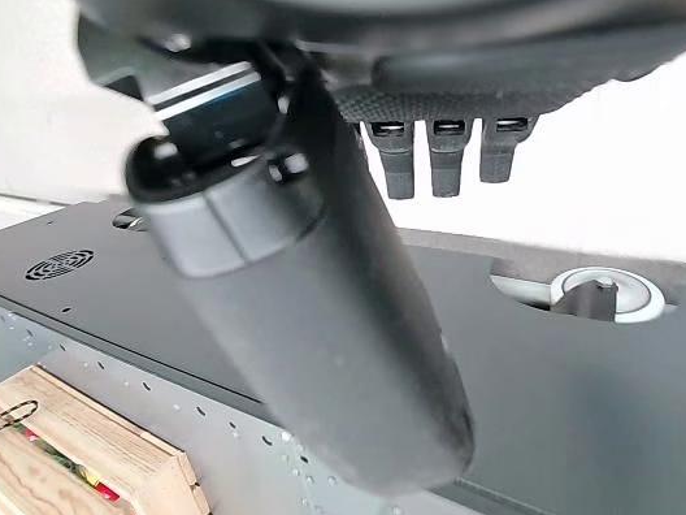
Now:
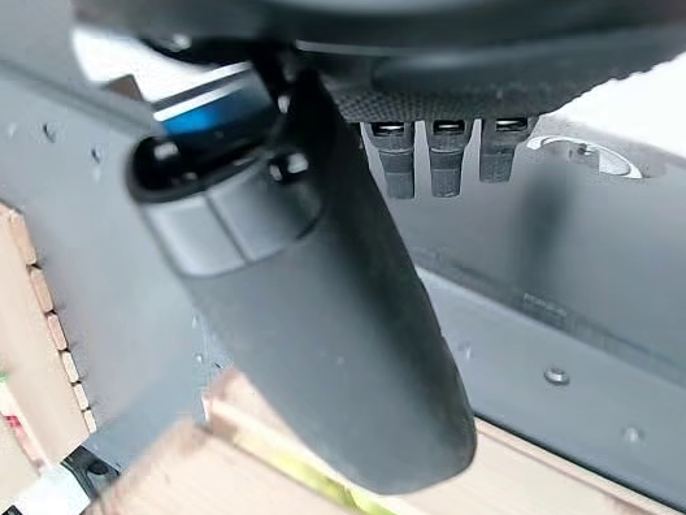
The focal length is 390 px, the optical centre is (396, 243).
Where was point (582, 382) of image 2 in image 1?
out of view
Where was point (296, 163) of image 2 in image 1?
on the gripper
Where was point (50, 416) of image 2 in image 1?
out of view
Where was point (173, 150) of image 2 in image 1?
on the gripper
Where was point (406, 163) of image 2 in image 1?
on the gripper
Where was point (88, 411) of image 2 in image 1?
out of view
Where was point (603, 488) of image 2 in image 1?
out of view
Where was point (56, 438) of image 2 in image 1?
out of view
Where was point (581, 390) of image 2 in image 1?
out of view
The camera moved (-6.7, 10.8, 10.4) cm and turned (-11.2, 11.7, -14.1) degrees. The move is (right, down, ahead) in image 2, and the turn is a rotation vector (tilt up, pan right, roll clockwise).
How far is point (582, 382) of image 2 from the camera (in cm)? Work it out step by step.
Same point in image 1: out of view, so can't triangulate
Estimated depth ≈ 21.4 cm
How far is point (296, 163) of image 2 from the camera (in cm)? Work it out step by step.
Same point in image 1: it moves with the camera, so can't triangulate
Estimated depth ≈ 5.6 cm
